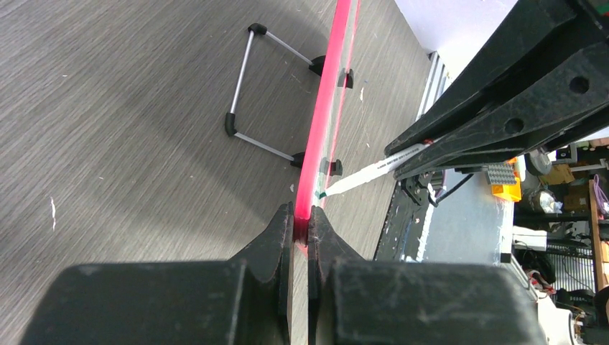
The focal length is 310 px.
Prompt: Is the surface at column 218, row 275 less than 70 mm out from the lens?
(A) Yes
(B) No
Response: (A) Yes

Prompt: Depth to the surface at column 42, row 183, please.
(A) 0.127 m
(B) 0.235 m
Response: (B) 0.235 m

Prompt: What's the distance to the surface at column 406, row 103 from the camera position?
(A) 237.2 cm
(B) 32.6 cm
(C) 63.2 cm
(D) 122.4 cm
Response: (C) 63.2 cm

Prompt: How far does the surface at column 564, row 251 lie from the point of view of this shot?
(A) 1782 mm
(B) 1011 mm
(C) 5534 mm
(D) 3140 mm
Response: (D) 3140 mm

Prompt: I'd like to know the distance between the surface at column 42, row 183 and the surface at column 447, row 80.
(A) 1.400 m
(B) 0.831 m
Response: (B) 0.831 m

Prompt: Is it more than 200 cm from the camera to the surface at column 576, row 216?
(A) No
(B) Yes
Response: (B) Yes

